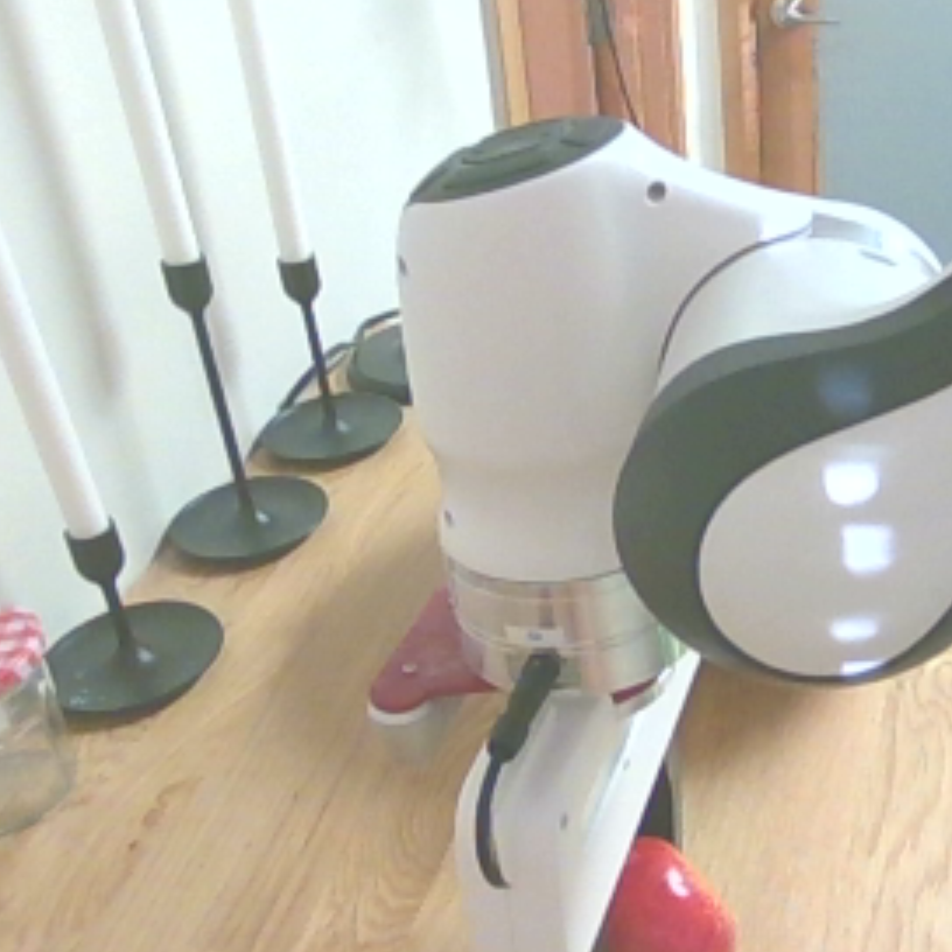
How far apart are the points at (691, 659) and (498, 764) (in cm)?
17.6
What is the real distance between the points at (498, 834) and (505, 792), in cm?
1.2
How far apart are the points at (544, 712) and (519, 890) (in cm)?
5.6
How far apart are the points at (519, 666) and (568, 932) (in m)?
0.085
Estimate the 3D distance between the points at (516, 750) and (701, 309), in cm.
14.4
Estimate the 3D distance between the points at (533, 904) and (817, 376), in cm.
20.2
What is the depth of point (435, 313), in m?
0.408
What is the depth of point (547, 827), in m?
0.420
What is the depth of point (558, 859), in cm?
42.3
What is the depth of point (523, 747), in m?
0.425
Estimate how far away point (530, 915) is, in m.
0.428
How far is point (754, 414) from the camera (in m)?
0.325
